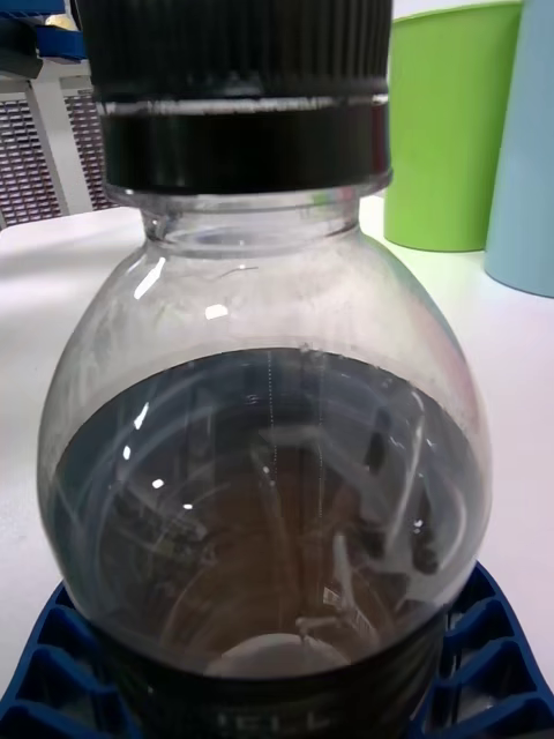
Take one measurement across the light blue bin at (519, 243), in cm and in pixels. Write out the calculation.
True span ≈ 20.3 cm
Edges: (519, 29), (519, 289)
Span in pixels = 289 - 29 = 260 px
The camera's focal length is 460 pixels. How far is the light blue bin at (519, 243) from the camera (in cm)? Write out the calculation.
Distance = focal length × true span / span in pixels = 460 × 20.3 / 260 = 35.9 cm
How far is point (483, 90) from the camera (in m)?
0.412
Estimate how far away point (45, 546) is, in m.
0.205
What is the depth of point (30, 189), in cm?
290.3
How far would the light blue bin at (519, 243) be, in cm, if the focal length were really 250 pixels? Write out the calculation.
Distance = focal length × true span / span in pixels = 250 × 20.3 / 260 = 19.5 cm
